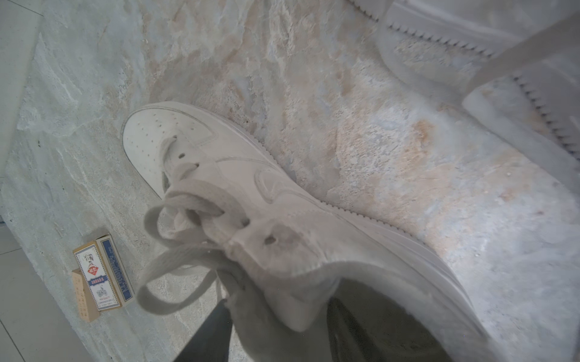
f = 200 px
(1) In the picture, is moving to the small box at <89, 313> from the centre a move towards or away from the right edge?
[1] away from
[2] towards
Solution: [1]
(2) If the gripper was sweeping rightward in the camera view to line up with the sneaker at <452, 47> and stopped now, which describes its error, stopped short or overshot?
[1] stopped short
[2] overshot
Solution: [1]
